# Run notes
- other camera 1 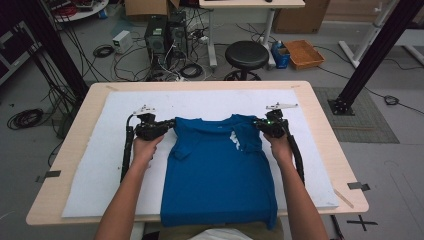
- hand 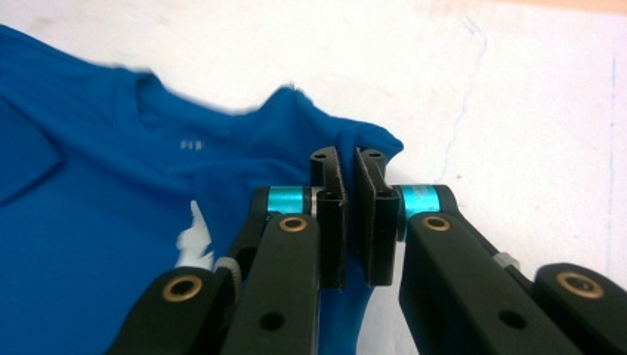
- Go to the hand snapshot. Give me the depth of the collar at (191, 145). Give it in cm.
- 19.6 centimetres
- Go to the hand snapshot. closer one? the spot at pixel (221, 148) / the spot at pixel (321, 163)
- the spot at pixel (321, 163)
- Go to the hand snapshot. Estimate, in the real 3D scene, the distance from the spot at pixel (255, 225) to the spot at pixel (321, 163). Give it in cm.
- 3.3 centimetres
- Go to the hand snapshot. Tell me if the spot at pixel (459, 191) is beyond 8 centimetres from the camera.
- yes
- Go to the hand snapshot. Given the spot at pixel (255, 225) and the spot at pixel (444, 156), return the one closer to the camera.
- the spot at pixel (255, 225)
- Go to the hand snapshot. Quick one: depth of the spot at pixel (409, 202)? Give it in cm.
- 8.6 centimetres
